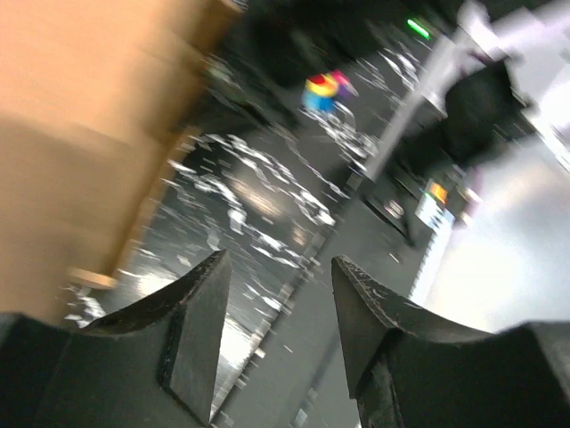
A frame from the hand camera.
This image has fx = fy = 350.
Could you tell me how far apart the spot at pixel (301, 287) and the paper box at (81, 134) really are? Use inches. -> 9.1 inches or so.
what depth is the paper box at (81, 134) at
Use inches. -> That's 11.1 inches.
Work out how far the spot at pixel (126, 227) is from the camera's viewpoint. Use inches. -> Depth: 11.0 inches.
